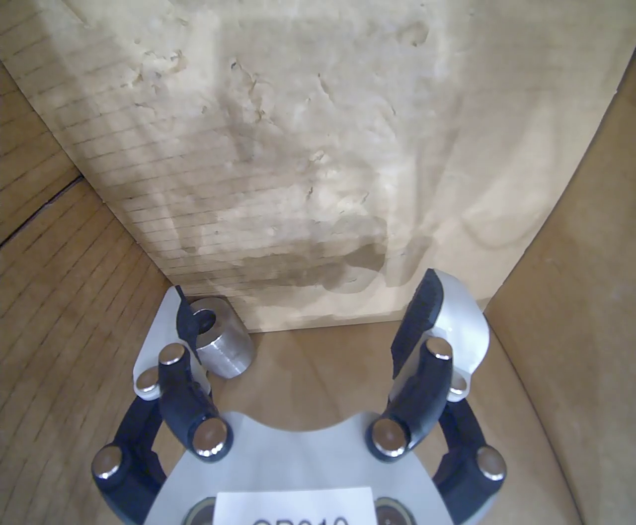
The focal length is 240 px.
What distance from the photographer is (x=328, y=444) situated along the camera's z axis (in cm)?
6.2

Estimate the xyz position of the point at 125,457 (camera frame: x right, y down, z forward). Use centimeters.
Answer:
(-5.2, 5.4, 6.5)

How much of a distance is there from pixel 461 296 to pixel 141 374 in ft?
0.38

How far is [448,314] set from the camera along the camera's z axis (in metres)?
0.08

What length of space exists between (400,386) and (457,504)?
0.03 meters

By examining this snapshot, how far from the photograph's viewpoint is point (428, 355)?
0.244 feet

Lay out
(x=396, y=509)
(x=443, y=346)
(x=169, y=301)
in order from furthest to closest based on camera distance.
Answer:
(x=169, y=301), (x=443, y=346), (x=396, y=509)

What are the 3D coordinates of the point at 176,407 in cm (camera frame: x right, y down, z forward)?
(-3.8, 4.1, 6.8)

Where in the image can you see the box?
(297, 148)

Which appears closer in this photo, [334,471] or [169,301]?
[334,471]

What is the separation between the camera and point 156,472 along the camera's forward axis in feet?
0.23

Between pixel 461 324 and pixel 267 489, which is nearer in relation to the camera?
pixel 267 489

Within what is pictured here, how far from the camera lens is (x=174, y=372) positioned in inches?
3.01

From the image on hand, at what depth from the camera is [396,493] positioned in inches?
2.21

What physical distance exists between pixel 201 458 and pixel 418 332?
77mm

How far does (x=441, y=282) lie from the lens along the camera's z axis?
0.302 feet

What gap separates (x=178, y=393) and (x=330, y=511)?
50mm

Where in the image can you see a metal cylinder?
(224, 348)

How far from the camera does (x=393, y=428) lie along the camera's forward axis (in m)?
0.06
